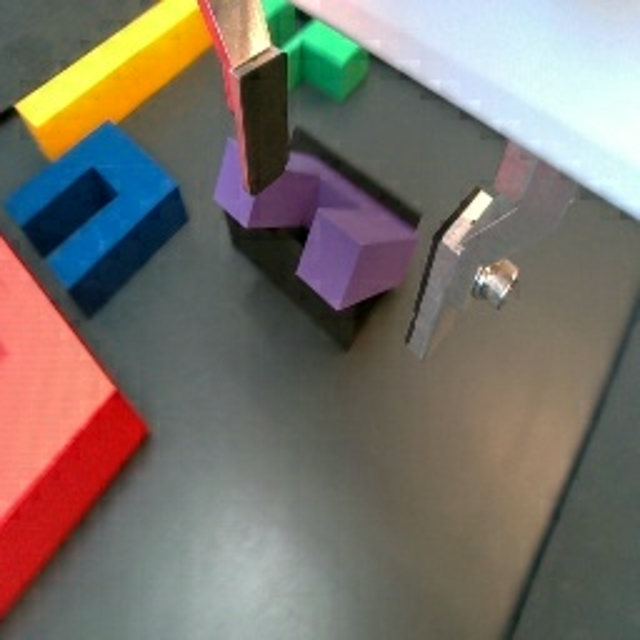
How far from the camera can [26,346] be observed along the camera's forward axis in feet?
0.74

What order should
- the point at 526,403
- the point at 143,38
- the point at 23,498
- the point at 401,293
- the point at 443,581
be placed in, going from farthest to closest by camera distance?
the point at 143,38
the point at 401,293
the point at 526,403
the point at 443,581
the point at 23,498

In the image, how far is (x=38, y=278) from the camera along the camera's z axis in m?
0.32

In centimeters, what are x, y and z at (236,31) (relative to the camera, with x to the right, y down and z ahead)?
(-2.8, -7.9, 14.1)

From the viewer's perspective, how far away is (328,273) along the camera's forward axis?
21.0cm

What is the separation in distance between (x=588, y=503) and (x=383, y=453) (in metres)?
0.12

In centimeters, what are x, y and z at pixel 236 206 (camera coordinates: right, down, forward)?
(-4.6, -5.3, 23.7)

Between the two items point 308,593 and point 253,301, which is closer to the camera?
point 308,593

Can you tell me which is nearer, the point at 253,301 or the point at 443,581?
the point at 443,581

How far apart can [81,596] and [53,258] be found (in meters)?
0.17

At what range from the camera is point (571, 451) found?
24.7 centimetres

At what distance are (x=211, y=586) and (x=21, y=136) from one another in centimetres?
38.2

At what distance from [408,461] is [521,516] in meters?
0.07

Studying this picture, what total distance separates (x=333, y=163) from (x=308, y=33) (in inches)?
5.77

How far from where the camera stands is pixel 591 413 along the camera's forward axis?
0.840ft

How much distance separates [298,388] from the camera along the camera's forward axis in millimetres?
270

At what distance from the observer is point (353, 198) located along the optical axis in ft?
0.89

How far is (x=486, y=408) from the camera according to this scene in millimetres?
260

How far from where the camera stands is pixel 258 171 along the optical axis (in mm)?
168

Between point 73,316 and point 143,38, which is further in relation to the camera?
point 143,38

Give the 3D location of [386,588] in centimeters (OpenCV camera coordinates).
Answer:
(4.2, 11.3, 21.9)

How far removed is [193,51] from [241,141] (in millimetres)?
330

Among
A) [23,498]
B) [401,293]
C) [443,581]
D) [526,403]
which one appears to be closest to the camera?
[23,498]
